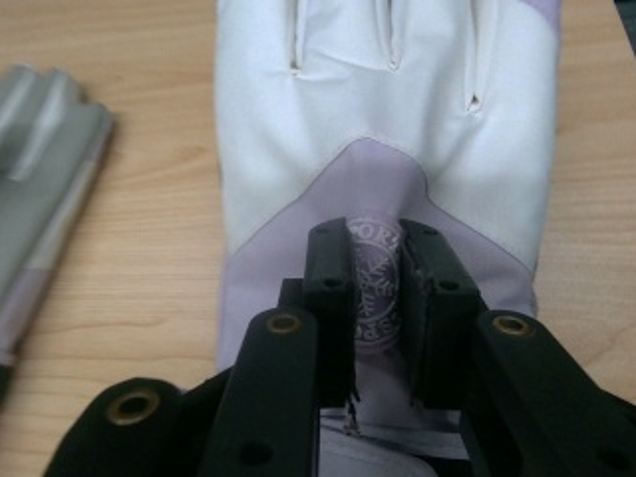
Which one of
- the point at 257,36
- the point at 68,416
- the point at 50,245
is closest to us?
the point at 257,36

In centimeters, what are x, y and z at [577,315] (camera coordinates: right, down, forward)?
(10.0, 3.0, 16.4)

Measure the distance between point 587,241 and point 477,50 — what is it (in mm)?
94

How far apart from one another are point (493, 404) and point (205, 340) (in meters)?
0.143

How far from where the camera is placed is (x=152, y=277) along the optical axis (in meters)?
0.204

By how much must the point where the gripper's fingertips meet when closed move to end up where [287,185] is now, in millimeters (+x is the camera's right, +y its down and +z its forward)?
(-20, -20, -1)

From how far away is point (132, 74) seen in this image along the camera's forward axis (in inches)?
10.79

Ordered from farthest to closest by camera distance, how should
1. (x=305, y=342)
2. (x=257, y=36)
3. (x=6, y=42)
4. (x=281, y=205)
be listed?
1. (x=6, y=42)
2. (x=257, y=36)
3. (x=281, y=205)
4. (x=305, y=342)

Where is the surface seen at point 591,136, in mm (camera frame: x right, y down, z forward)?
(128, -48, 198)

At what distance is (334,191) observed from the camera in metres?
0.105

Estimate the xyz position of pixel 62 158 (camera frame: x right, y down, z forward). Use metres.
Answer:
(-0.131, -0.041, 0.223)

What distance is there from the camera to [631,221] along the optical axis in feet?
0.579

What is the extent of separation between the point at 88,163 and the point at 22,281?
67 millimetres

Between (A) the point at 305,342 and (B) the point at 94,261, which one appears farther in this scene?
(B) the point at 94,261

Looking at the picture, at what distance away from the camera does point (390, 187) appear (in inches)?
4.15

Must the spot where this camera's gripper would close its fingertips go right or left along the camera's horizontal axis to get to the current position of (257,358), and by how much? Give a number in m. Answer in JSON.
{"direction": "left", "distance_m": 0.021}

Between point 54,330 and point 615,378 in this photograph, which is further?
point 54,330

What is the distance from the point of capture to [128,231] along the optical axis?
219 millimetres

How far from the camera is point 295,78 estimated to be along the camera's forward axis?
12.1cm

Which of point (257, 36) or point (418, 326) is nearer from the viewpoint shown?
point (418, 326)

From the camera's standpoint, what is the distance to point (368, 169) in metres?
0.103

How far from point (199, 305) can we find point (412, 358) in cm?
13.3

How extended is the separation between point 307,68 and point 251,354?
8.8 centimetres

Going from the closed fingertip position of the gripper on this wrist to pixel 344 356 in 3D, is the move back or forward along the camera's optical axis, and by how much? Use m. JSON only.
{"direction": "back", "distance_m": 0.035}

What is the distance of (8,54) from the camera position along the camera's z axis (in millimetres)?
308

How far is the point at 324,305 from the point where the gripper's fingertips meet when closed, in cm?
3.8

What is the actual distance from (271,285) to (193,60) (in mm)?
211
